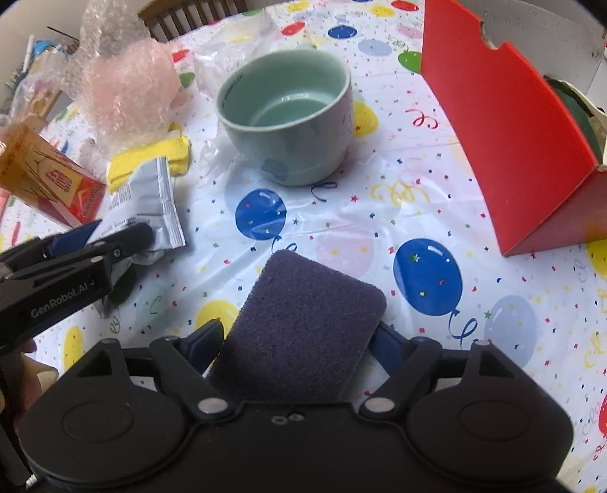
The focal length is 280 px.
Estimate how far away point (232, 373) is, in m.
0.121
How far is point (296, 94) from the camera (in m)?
0.193
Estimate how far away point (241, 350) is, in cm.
12.4
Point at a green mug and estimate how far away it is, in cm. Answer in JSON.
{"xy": [285, 112], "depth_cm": 20.4}
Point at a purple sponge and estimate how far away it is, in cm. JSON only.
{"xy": [298, 339], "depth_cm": 12.4}
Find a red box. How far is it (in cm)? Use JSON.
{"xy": [504, 89], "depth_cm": 10.8}
